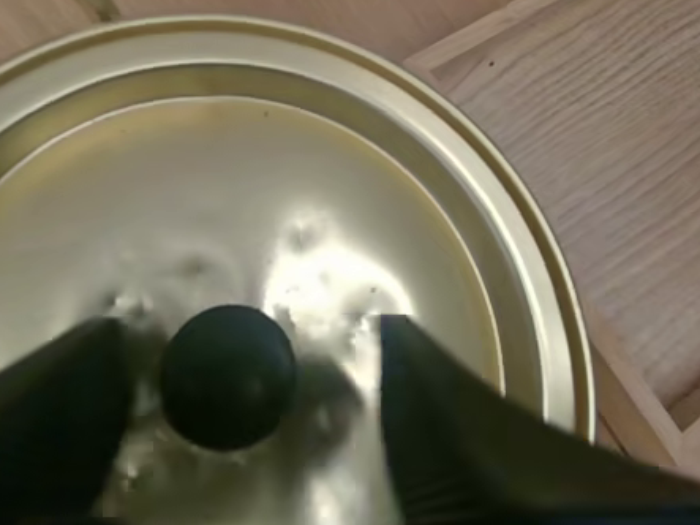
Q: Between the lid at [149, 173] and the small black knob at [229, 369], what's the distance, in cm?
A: The distance is about 5.7 centimeters.
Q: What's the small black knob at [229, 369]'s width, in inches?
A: About 0.9 inches, judging by the image.
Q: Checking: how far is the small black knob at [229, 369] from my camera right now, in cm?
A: It's 10.5 centimeters away.
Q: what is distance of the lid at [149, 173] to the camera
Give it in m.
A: Looks like 0.143 meters.
